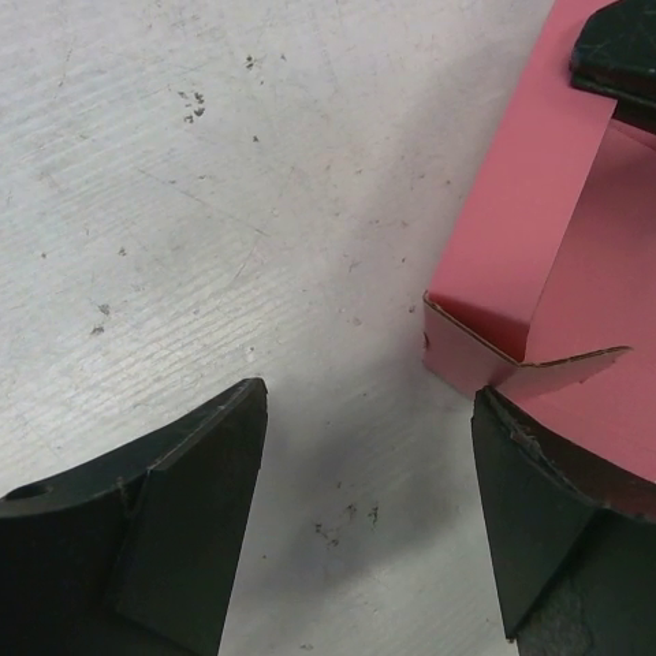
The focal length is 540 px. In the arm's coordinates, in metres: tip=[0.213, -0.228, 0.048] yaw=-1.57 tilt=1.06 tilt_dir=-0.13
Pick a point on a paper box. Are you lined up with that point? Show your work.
Paper box: at (604, 287)
Spot straight below the gripper: (347, 400)
Offset right in the picture ≈ 0.097 m
Offset up in the picture ≈ 0.044 m
Picture right, in the arm's axes = (cos(yaw), sin(yaw)) = (cos(-1.57), sin(-1.57)) = (0.001, -1.000)
Picture up, in the arm's axes = (-sin(yaw), cos(yaw)) = (1.000, 0.001)
Move = offset right × picture right + offset up × picture up = 0.097 × (0.001, -1.000) + 0.044 × (1.000, 0.001) = (0.044, -0.097) m
Target = tip + move = (0.213, -0.228) + (0.044, -0.097) = (0.257, -0.325) m
Length of the move = √(0.044² + (-0.097)²) = 0.107 m
Lined up (within 0.02 m)? 0.107 ≥ 0.02, so no
